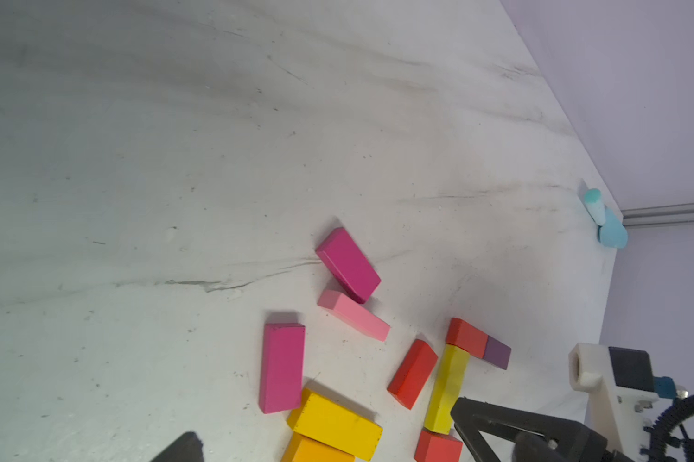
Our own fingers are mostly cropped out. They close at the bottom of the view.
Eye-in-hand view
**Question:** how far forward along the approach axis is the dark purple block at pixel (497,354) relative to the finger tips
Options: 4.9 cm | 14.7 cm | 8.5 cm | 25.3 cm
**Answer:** 25.3 cm

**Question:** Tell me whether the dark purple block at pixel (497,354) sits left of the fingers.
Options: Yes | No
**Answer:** No

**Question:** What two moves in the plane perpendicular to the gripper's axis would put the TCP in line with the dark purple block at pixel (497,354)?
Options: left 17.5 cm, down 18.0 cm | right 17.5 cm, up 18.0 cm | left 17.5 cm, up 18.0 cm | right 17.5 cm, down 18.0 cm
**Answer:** right 17.5 cm, down 18.0 cm

